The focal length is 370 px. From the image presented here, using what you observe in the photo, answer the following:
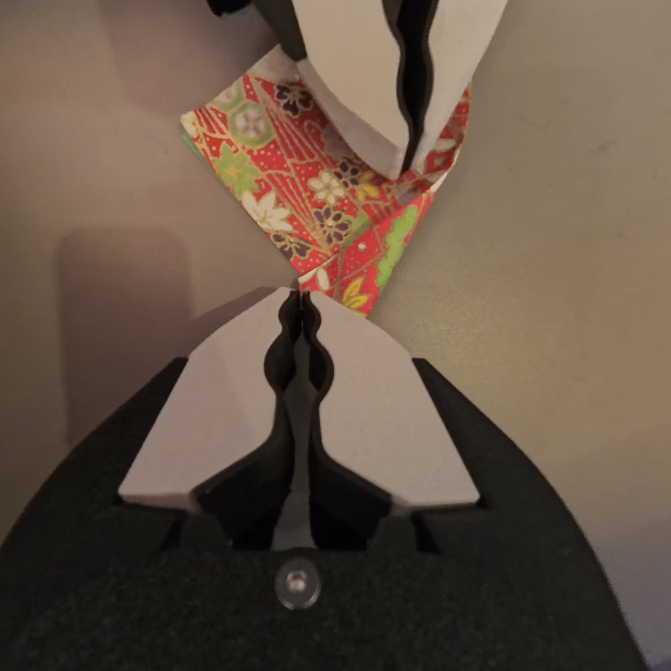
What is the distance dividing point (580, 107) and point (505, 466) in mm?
148

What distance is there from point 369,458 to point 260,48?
0.504 ft

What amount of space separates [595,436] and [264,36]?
0.202 meters

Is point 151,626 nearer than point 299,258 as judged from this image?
Yes

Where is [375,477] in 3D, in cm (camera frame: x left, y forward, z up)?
(-0.7, 6.8, -2.5)

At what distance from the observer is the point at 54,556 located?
0.169 feet

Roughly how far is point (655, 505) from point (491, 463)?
0.449ft

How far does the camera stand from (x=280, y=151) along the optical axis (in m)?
0.141

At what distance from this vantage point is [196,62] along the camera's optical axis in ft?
0.446

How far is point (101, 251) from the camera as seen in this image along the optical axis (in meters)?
0.138

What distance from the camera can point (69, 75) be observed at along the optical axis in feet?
0.433

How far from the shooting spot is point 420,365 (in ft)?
0.315

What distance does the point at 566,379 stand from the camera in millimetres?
155

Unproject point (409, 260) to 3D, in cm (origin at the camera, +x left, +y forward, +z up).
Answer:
(-2.8, 14.8, 2.9)

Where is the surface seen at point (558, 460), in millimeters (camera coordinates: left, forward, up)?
(-87, 157, -49)

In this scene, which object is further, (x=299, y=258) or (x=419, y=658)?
(x=299, y=258)

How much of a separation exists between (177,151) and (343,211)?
69mm

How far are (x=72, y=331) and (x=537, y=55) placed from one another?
21.0 cm

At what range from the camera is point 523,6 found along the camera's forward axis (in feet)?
0.474

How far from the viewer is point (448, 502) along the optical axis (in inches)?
2.60
